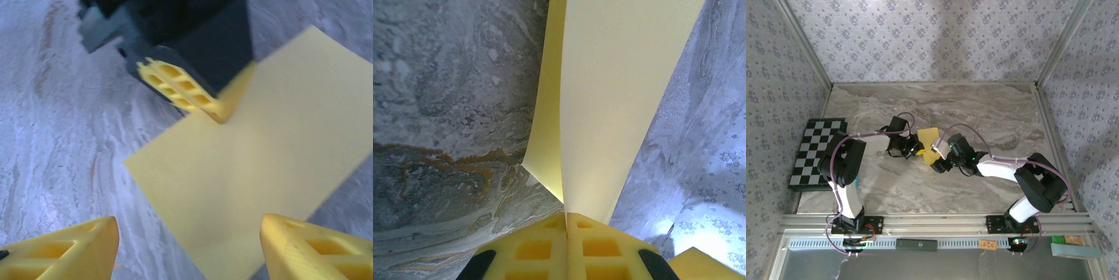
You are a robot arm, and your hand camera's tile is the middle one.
How far is the paper near (x=606, y=99) from where the picture was taken?
About 100 mm
Camera distance of pixel (x=509, y=64)?
About 64 mm
What's the 3D distance pixel (x=676, y=103) to pixel (x=507, y=132)?
About 154 mm
Of pixel (x=507, y=132) and pixel (x=693, y=224), is the latter farther from the camera? Yes or no?
Yes
Length of the straight line joining the paper near (x=606, y=99) and pixel (x=612, y=112)?
About 11 mm
